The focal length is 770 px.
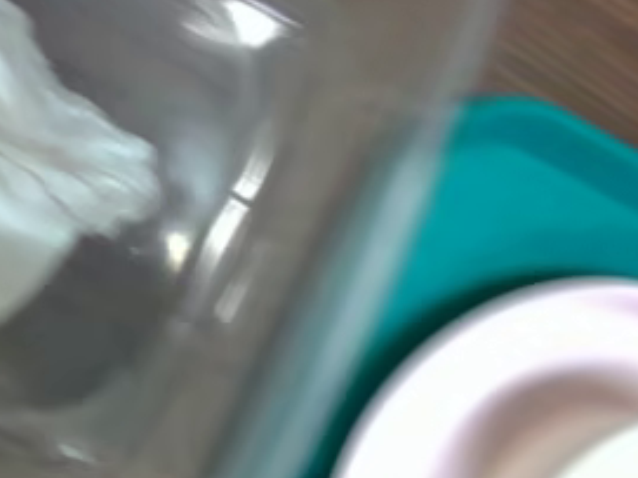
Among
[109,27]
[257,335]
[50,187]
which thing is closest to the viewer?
[50,187]

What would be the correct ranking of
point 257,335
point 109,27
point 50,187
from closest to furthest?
point 50,187, point 109,27, point 257,335

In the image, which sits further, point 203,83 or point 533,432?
point 533,432

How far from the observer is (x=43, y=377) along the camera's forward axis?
0.239 m

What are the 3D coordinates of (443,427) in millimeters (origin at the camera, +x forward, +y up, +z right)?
(274, -66, 43)

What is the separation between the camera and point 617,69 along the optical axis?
0.292 m

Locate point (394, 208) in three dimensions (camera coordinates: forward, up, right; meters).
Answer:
(0.265, 0.010, 0.024)

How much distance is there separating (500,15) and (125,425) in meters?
0.187

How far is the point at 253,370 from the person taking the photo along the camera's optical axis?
0.855 ft

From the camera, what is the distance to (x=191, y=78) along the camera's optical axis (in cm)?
24.6

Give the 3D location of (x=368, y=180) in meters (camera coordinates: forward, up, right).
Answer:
(0.264, 0.019, 0.015)

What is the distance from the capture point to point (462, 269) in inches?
10.91

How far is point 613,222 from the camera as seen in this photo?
0.292 metres

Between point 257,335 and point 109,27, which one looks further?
point 257,335

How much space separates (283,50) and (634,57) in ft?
0.417

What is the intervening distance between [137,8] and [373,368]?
0.143 m

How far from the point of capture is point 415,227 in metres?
0.271

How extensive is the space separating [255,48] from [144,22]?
0.119 feet

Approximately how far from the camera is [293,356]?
260 millimetres

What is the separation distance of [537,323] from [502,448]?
0.046m

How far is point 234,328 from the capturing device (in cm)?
25.8

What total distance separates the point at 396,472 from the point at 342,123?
121mm

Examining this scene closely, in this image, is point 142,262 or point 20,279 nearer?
point 20,279
